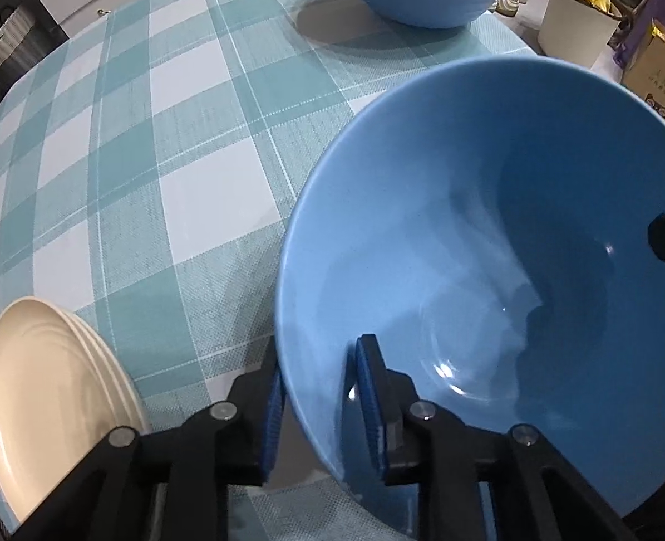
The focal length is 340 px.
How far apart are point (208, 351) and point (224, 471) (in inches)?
5.30

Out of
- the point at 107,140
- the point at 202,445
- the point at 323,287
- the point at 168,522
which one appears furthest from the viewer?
the point at 107,140

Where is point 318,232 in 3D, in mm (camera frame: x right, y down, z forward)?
(-5, -13, 113)

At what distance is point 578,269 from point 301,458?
0.584 feet

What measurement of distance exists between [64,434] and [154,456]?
205mm

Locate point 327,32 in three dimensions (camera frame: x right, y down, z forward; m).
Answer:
(-0.003, -0.216, 0.256)

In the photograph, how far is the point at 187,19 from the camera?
28.7 cm

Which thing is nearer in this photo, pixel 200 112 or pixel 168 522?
pixel 168 522

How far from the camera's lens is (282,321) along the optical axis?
100 millimetres

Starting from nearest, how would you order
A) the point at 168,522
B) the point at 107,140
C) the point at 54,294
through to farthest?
the point at 168,522, the point at 54,294, the point at 107,140

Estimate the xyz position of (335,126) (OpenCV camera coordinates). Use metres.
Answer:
(0.003, -0.100, 0.224)

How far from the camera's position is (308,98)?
23.3 centimetres

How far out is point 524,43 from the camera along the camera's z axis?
24.0cm

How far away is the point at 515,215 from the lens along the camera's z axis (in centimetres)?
14.9

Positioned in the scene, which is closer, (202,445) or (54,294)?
(202,445)

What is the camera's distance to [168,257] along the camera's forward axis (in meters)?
0.207

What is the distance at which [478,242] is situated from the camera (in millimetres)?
156

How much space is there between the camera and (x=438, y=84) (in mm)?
105

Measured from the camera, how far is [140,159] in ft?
0.764

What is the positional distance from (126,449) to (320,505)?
5.71 inches

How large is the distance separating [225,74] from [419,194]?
217mm

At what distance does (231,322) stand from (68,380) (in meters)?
0.134

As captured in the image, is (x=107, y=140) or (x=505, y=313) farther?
(x=107, y=140)
